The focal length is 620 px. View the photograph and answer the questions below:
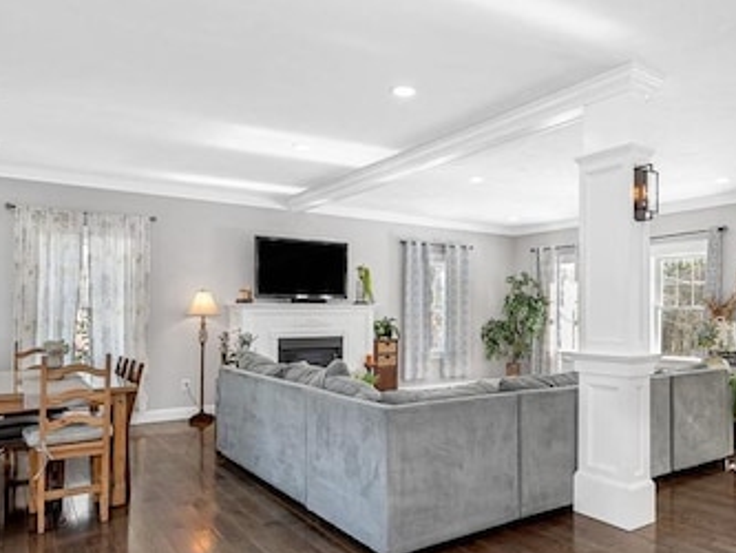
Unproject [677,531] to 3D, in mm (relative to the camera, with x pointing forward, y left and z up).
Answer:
(3355, -1801, -1483)

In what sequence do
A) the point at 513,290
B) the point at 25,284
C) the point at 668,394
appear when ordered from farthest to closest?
1. the point at 513,290
2. the point at 25,284
3. the point at 668,394

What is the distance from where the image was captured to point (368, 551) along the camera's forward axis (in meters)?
3.23

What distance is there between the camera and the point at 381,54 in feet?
11.5

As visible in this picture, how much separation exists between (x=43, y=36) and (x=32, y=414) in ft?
8.30

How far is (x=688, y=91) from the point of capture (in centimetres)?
387

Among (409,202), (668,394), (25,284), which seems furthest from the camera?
(409,202)

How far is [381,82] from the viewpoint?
3.93 m

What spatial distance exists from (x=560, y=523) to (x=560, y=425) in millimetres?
577

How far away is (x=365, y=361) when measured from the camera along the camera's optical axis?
8193 mm

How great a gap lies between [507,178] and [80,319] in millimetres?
4687

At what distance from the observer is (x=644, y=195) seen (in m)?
3.47

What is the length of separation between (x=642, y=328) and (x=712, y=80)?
1592 millimetres

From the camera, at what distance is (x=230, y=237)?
780 cm

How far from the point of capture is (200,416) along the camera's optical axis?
7.06 metres

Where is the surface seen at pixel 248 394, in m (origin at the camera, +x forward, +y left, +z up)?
(4.74, 0.87, -0.90)

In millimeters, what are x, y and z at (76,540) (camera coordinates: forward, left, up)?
(3525, 1576, -1458)

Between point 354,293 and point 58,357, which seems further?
point 354,293

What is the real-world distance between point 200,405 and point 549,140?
16.1ft

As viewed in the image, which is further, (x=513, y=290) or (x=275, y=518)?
(x=513, y=290)

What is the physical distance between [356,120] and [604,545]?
10.9ft

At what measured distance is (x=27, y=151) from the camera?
6.01 m
